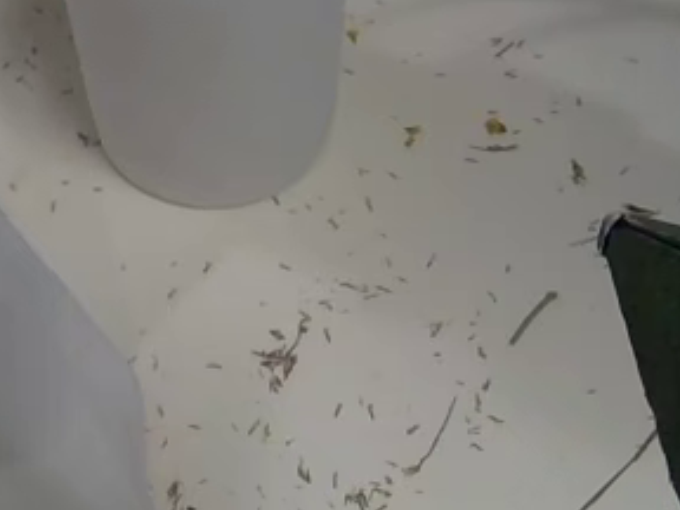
### Estimate, in the real 3D scene, the distance from the point at column 298, row 83 to the point at column 187, row 345. (Unit: centimetres) Return JSON.
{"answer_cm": 7.6}

### distance camera the point at column 187, row 345
(Unit: centimetres) Return JSON.
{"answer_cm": 25.1}

### Tell me how far into the scene the point at column 298, row 83 sits, measured from the camera. (Unit: centimetres) Return JSON.
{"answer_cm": 24.1}

### how far is the point at column 364, row 317 from the point at column 334, row 114 in real life
(Unit: centimetres) Return JSON.
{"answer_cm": 6.7}

### How far is the point at column 334, row 114 from where the picture was taken? (Unit: centimetres) Return JSON.
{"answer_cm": 28.7}

### How far from the camera would you say the point at column 435, row 416 is? (Unit: centimetres) Return JSON.
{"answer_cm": 24.4}

### How far does the camera sit from the point at column 303, row 350? (Unit: centimetres) Return JSON.
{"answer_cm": 25.2}

